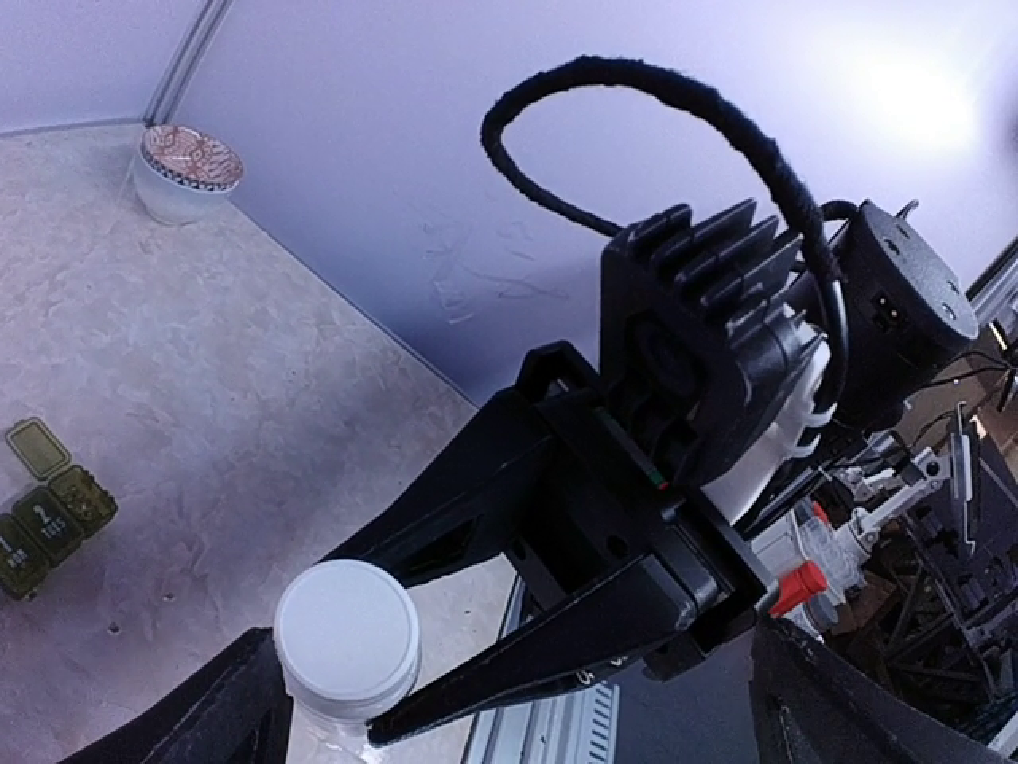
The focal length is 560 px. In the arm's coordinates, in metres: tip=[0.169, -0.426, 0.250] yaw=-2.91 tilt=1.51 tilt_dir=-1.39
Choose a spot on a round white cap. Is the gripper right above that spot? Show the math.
Round white cap: pixel (347, 629)
Spot straight below the gripper: (428, 717)
Offset right in the picture ≈ -0.028 m
Offset up in the picture ≈ 0.004 m
Picture right, in the arm's axes = (cos(yaw), sin(yaw)) = (cos(-2.91), sin(-2.91)) = (-0.973, -0.230)
Picture up, in the arm's axes = (-sin(yaw), cos(yaw)) = (0.230, -0.973)
Move = offset right * picture right + offset up * picture up = -0.028 * (-0.973, -0.230) + 0.004 * (0.230, -0.973) = (0.028, 0.003) m
New position = tip + move = (0.169, -0.426) + (0.028, 0.003) = (0.197, -0.423) m
Distance to move = sqrt(0.028^2 + 0.003^2) = 0.028 m
Lined up (within 0.02 m)? 0.028 >= 0.02, so no
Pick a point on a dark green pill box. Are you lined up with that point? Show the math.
Dark green pill box: pixel (40, 510)
Spot straight below the gripper: (428, 717)
Offset right in the picture ≈ -0.154 m
Offset up in the picture ≈ 0.101 m
Picture right, in the arm's axes = (cos(yaw), sin(yaw)) = (cos(-2.91), sin(-2.91)) = (-0.973, -0.230)
Picture up, in the arm's axes = (-sin(yaw), cos(yaw)) = (0.230, -0.973)
Move = offset right * picture right + offset up * picture up = -0.154 * (-0.973, -0.230) + 0.101 * (0.230, -0.973) = (0.173, -0.063) m
New position = tip + move = (0.169, -0.426) + (0.173, -0.063) = (0.342, -0.489) m
Distance to move = sqrt(0.173^2 + (-0.063)^2) = 0.184 m
Lined up (within 0.02 m)? 0.184 >= 0.02, so no
